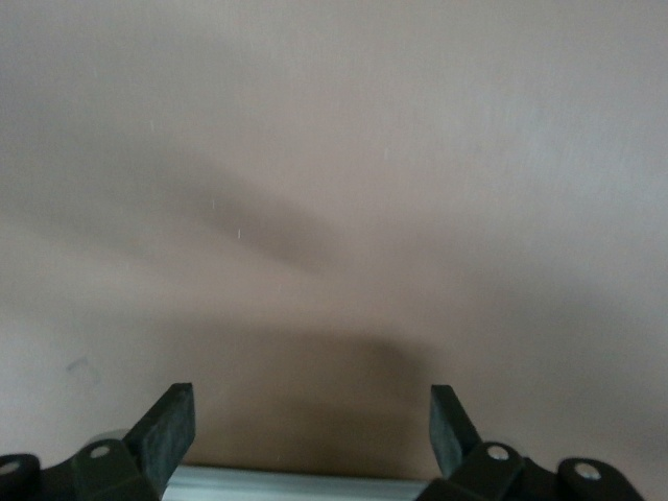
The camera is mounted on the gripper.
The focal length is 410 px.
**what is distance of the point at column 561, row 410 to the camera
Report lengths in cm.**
~32.2 centimetres

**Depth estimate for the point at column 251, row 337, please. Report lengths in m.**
~0.301 metres

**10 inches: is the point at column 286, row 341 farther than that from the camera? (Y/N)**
Y

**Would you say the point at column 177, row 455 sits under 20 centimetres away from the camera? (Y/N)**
Y

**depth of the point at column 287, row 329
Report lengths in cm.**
~29.8 centimetres

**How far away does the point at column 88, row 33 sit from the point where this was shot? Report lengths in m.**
~0.231 metres

